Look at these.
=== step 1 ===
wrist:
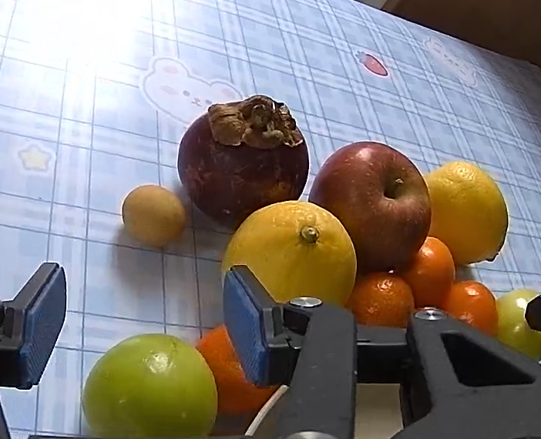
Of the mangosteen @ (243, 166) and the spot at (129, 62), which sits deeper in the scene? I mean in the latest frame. the spot at (129, 62)
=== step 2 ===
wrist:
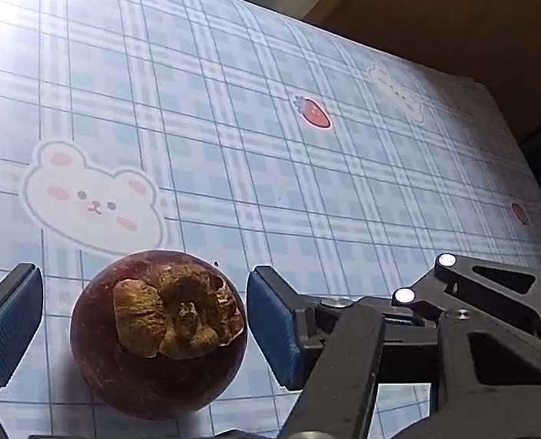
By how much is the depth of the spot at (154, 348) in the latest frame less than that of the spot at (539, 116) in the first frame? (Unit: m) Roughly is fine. 0.42 m
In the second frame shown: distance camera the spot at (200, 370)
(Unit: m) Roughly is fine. ~0.18 m
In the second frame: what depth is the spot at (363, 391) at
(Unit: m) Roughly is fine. ~0.08 m
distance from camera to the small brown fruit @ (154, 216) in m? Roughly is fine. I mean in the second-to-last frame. ~0.24 m
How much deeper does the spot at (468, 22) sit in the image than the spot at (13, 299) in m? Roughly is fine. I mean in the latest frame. ~0.50 m
